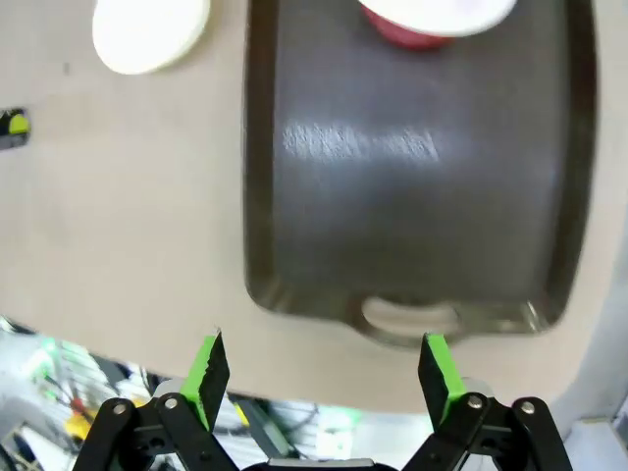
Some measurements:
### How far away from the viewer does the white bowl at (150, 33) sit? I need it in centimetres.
Approximately 22.9 centimetres.

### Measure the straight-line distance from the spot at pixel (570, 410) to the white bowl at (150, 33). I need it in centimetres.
Approximately 205.1 centimetres.

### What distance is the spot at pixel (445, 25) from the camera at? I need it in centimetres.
Approximately 14.3 centimetres.

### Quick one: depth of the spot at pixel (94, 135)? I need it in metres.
Approximately 0.311 metres.

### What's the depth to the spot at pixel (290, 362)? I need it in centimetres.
Approximately 35.4 centimetres.

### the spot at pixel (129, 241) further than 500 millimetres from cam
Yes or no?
No.

